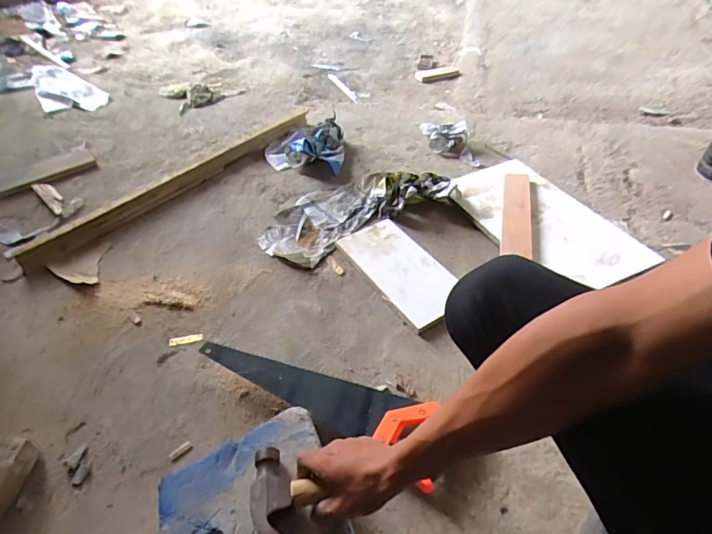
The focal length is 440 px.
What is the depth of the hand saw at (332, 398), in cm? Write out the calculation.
Edges: (199, 351), (433, 413)
Actual span ≈ 37.7 cm
Apparent span = √((433 − 199)² + (413 − 351)²) = 242 px
Distance from the camera = focal length × actual span ÷ apparent span = 440 × 37.7 ÷ 242 = 68.5 cm
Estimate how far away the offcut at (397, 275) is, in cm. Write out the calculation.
Edges: (362, 229), (443, 315)
Actual span ≈ 23.5 cm
Apparent span = √((443 − 362)² + (315 − 229)²) = 118 px
Distance from the camera = focal length × actual span ÷ apparent span = 440 × 23.5 ÷ 118 = 87.6 cm
